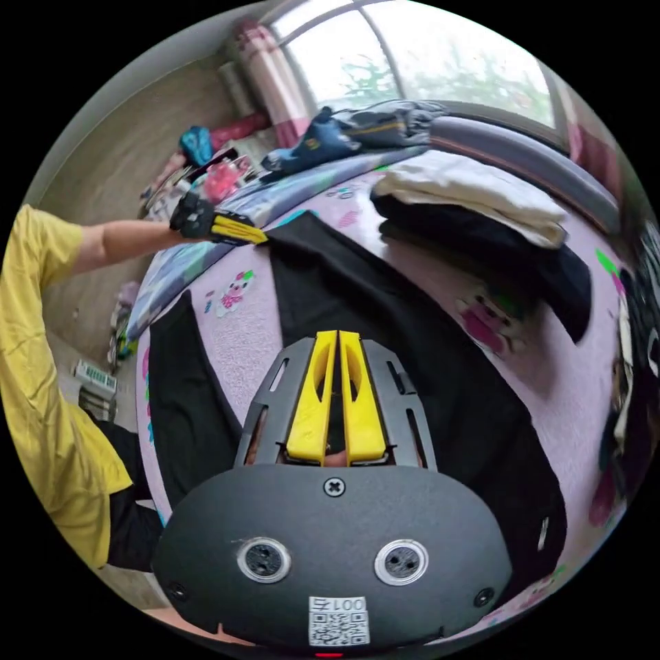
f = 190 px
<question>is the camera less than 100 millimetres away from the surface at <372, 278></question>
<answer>no</answer>
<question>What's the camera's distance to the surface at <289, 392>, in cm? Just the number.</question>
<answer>7.8</answer>
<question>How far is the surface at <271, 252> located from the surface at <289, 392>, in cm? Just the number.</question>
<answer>42.8</answer>
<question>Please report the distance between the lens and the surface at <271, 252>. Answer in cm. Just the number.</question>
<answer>42.1</answer>
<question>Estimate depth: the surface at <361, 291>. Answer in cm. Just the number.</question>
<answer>27.7</answer>
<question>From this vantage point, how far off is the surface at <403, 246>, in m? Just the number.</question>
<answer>0.311</answer>
